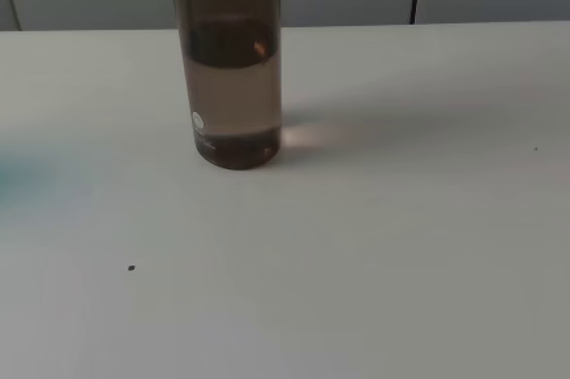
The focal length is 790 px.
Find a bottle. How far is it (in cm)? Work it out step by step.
Location: (235, 65)
Edge pixels: (181, 52), (279, 51)
Size in pixels = √((279 - 181)² + (52 - 51)²) = 98 px
Actual size ≈ 6.2 cm
Distance from the camera = focal length × actual size / size in pixels = 790 × 6.2 / 98 = 50.0 cm
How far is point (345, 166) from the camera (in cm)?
56.2
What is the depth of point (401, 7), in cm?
86.0
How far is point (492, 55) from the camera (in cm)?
65.3
